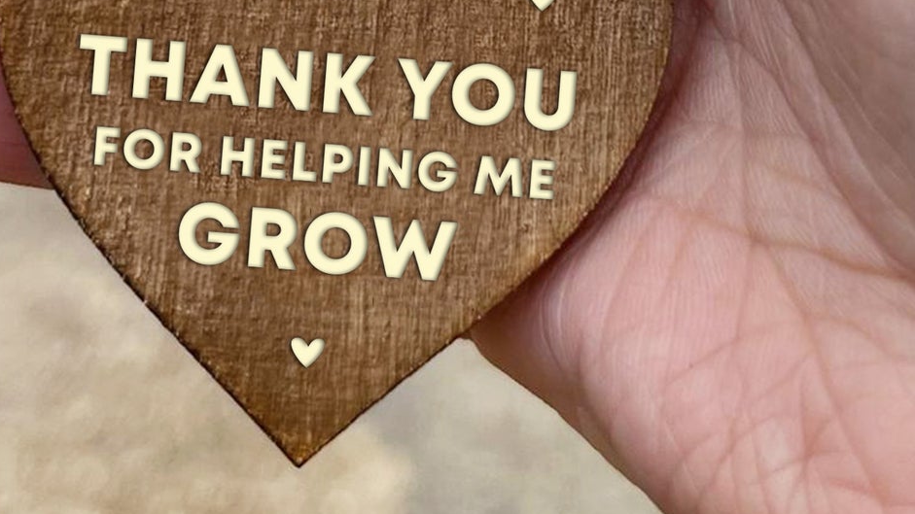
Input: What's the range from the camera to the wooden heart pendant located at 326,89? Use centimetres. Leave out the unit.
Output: 20.0
